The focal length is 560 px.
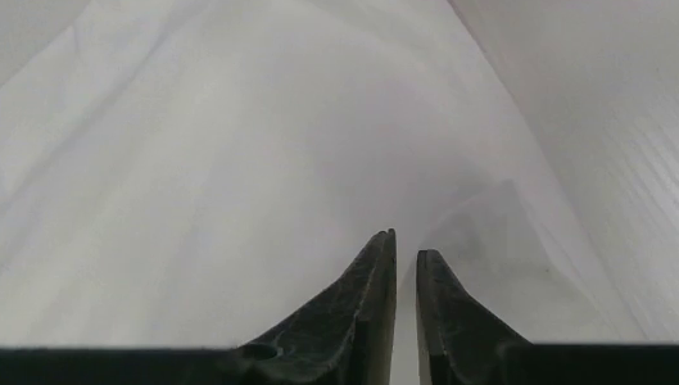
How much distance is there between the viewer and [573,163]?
0.711ft

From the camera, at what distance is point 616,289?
0.683 ft

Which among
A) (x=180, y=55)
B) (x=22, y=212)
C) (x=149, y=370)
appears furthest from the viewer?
(x=22, y=212)

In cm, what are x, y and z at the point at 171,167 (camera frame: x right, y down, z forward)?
(-8.3, -1.3, 29.1)

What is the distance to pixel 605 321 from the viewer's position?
0.686 ft

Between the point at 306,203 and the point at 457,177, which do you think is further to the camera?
the point at 306,203

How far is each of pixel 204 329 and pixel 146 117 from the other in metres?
0.112

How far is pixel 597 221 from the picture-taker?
212 millimetres

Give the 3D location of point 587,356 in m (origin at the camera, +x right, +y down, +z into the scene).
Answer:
(0.015, 0.010, 0.033)

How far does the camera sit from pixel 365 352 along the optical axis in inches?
3.62

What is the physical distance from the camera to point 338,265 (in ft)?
0.834

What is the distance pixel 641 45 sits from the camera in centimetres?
20.9

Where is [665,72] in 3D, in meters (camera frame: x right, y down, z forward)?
(0.129, -0.048, 0.205)

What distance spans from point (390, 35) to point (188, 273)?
151mm

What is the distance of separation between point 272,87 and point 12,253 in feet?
0.586

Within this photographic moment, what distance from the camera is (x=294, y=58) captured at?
0.268m

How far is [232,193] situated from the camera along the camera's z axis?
27.7 cm

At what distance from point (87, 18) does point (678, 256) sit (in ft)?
1.030

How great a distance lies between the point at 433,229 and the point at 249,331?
0.334ft

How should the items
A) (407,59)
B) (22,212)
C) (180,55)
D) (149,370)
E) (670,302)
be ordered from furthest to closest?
(22,212) → (180,55) → (407,59) → (670,302) → (149,370)

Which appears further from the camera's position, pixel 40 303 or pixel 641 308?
pixel 40 303

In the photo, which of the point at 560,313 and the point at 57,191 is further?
the point at 57,191

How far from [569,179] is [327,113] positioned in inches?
4.39
